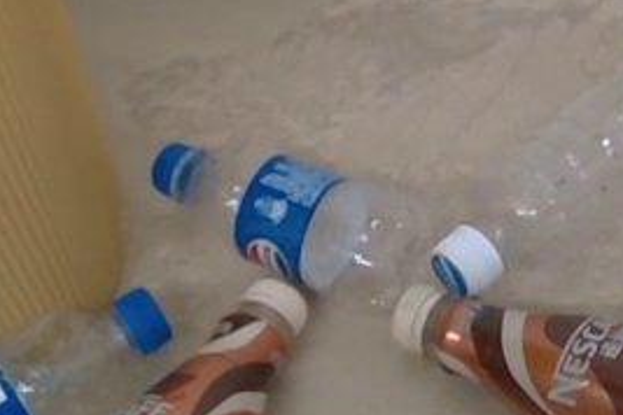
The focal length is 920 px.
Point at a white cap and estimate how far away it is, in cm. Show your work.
Pixel: (465, 257)
Endpoints: (443, 239), (488, 284)
Apparent size = √((488 − 443)² + (284 − 239)²) = 64 px
Real size ≈ 2.9 cm
Distance from the camera = focal length × real size / apparent size = 920 × 2.9 / 64 = 41.7 cm
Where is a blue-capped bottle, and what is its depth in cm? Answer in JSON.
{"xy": [33, 395], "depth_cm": 39.0}
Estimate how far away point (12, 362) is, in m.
0.394
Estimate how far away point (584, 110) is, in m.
0.463
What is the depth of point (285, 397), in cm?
43.1
